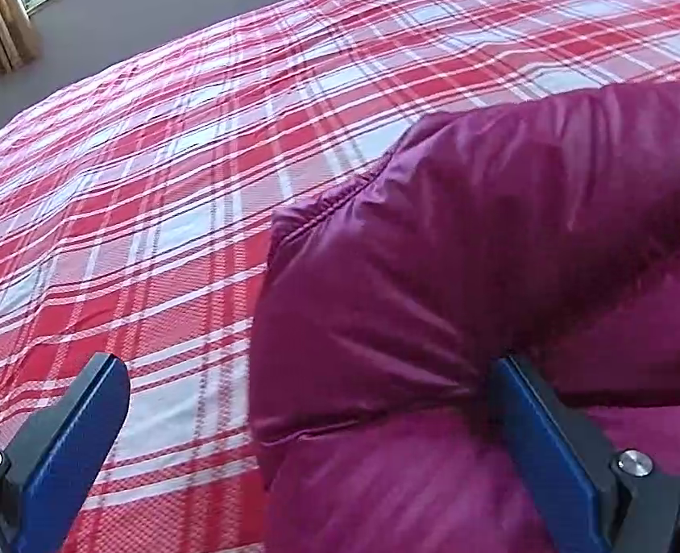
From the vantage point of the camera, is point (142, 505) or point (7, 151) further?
point (7, 151)

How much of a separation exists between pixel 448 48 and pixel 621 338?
1.516ft

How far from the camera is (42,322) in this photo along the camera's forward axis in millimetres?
306

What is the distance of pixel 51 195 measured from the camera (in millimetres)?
502

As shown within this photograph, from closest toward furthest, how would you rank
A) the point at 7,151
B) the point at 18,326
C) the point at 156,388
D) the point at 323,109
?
the point at 156,388 < the point at 18,326 < the point at 323,109 < the point at 7,151

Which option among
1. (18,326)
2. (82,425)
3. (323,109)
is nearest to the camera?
(82,425)

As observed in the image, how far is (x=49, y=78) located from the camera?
1.830 meters

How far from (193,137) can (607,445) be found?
1.595 ft

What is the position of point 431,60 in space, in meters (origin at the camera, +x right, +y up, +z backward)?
(0.096, 0.216, -0.465)

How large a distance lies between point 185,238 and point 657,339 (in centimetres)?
31.0

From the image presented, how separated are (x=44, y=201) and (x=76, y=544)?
0.438 m

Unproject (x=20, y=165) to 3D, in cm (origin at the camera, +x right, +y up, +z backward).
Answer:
(-51.6, 16.8, -66.8)

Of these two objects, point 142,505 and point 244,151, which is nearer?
point 142,505

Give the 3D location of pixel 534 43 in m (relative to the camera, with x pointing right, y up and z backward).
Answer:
(0.203, 0.230, -0.437)

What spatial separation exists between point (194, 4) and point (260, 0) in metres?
0.279

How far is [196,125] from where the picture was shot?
523mm

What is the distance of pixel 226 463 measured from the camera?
0.652 ft

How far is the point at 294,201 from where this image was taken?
1.102 ft

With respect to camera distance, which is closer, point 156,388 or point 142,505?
point 142,505

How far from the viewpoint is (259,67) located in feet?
2.114

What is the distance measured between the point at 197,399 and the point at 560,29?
1.636 ft

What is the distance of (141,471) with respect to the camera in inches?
8.01

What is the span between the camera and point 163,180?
42.6 centimetres
